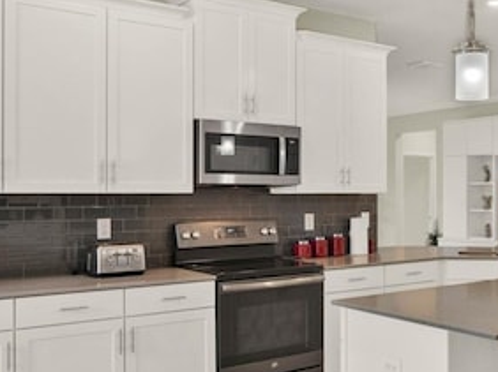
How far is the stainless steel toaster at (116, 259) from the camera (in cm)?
368.4
